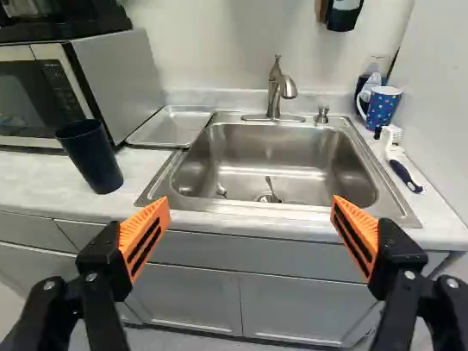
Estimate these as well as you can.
longest side of the dark blue cup	171 mm
the shallow metal tray observed depth	745 mm
the dotted blue mug depth (from camera)	635 mm
depth reading for the brush	488 mm
est. distance the microwave to the shallow metal tray	366 mm
the microwave or the sink nearer camera	the microwave
